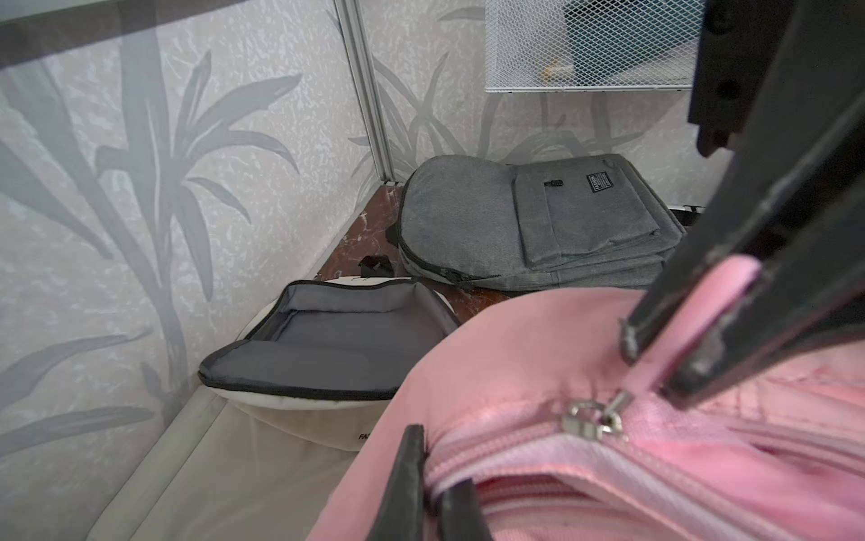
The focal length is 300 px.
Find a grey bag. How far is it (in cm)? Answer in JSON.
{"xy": [566, 222], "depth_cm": 50.8}
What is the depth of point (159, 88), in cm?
32.6
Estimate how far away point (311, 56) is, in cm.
51.8
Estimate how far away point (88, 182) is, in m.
0.284
